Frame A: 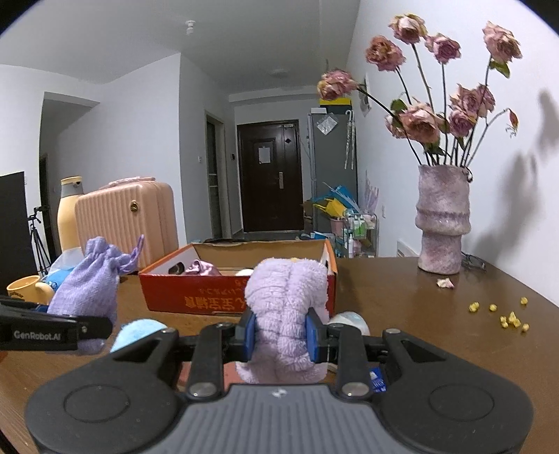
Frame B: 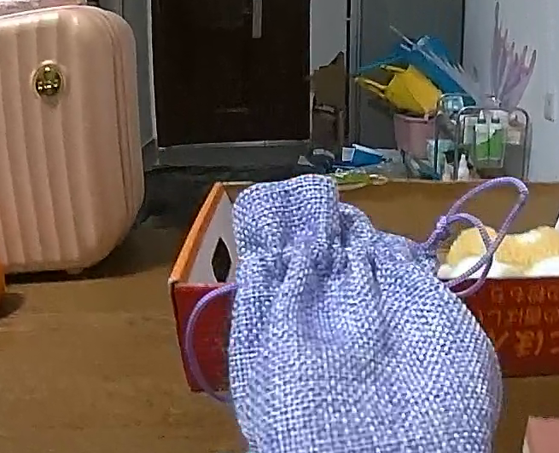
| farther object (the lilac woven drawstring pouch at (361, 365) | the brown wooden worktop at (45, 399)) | The brown wooden worktop |
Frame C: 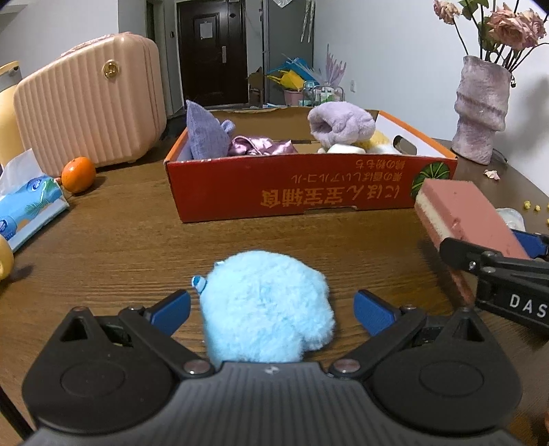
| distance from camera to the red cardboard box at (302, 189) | 0.244 meters |
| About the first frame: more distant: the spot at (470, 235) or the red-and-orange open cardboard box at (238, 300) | The spot at (470, 235) |
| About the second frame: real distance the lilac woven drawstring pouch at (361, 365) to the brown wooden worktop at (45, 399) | 0.298 meters |
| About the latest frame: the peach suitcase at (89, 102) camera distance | 0.299 meters |
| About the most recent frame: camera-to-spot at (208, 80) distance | 3.863 meters |
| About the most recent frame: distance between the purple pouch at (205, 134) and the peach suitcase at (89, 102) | 0.253 meters |
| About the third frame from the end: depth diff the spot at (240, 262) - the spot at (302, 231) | -4.211 meters |
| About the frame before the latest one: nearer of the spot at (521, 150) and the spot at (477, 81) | The spot at (521, 150) |
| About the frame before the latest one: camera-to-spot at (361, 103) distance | 2.983 meters |
